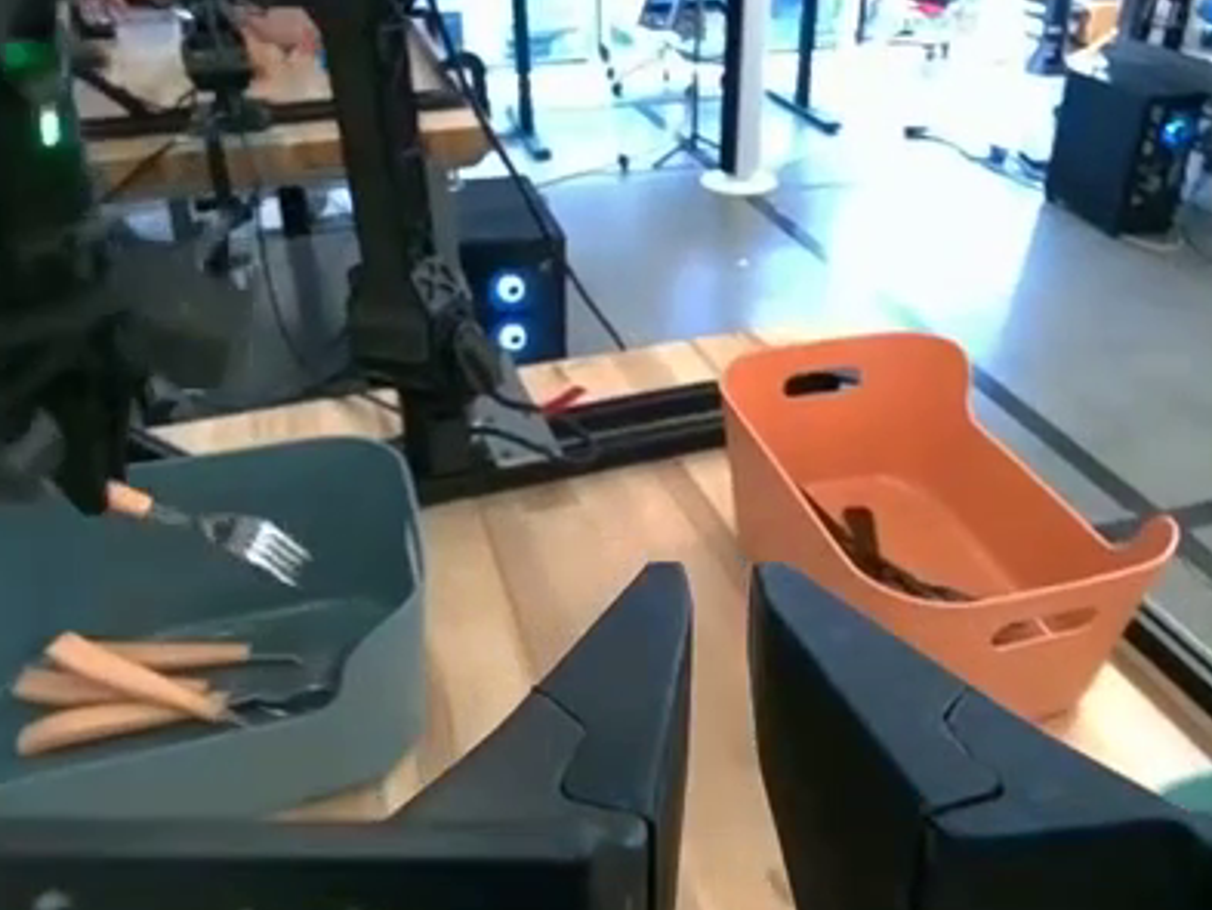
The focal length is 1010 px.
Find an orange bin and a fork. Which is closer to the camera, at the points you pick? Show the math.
Orange bin: at (972, 562), depth: about 68.0 cm
Fork: at (248, 538), depth: about 52.7 cm
Depths: 52.7 < 68.0
Closer: fork
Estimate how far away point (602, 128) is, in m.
4.664
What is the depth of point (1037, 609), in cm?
48.4
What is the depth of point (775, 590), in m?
0.098
